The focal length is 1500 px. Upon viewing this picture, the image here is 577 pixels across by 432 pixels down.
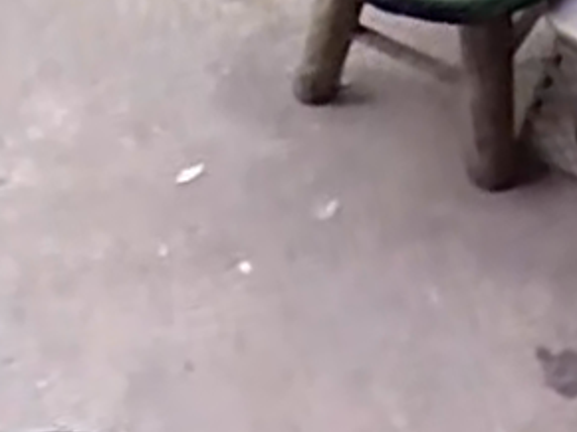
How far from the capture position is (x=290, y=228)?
1.498 meters

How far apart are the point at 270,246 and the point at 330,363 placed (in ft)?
0.498

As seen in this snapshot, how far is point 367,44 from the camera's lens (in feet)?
4.976

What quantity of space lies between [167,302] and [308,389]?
16.9 cm

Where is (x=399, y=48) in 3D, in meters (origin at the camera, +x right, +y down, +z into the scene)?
(0.114, -0.173, 1.541)

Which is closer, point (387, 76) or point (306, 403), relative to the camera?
point (306, 403)

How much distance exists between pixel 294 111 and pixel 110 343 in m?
0.323

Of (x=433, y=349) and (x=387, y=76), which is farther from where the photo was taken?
(x=387, y=76)

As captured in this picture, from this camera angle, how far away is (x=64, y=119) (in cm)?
158.9

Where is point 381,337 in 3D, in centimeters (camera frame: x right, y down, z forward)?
(8.7, 11.3, 139.8)

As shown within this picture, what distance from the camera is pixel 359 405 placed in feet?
4.533

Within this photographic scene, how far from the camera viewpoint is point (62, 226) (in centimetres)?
153.1

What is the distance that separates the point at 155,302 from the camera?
57.58 inches

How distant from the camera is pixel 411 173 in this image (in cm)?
154.0

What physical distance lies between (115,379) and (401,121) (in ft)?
1.334

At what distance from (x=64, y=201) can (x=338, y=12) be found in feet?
1.146

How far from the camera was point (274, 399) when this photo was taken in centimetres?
139.3

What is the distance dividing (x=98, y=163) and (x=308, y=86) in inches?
9.16

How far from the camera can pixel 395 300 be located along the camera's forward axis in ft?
4.665

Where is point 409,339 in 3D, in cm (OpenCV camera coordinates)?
(11.3, 11.5, 140.0)

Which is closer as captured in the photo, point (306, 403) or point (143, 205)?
point (306, 403)
